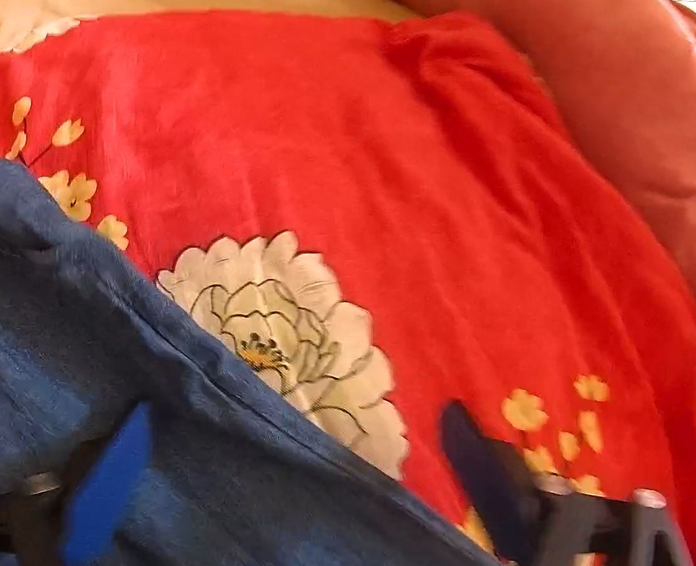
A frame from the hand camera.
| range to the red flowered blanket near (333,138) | 8.0 inches |
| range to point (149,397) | 3.6 inches |
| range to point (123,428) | 3.0 inches |
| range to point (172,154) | 6.1 inches |
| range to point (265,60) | 8.5 inches |
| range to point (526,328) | 7.2 inches |
